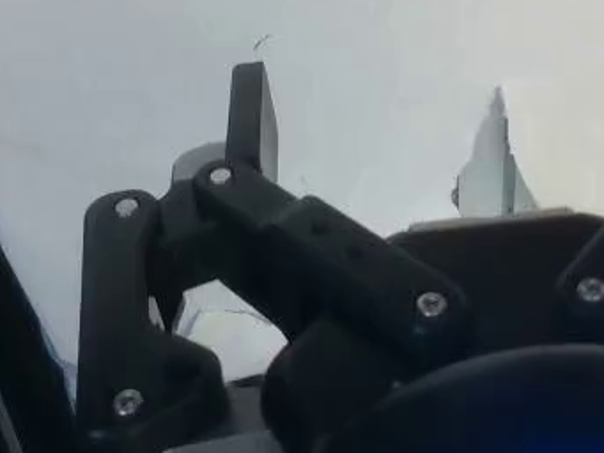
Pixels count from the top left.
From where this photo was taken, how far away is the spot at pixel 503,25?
Approx. 0.653 metres.
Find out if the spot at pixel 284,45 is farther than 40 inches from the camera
No.
